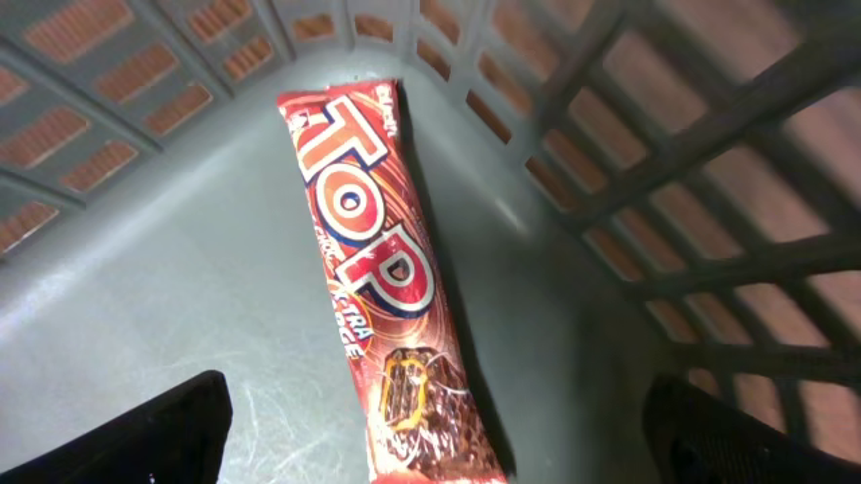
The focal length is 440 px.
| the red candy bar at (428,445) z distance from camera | 161 millimeters |
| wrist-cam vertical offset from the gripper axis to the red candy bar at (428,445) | 66 millimeters down |
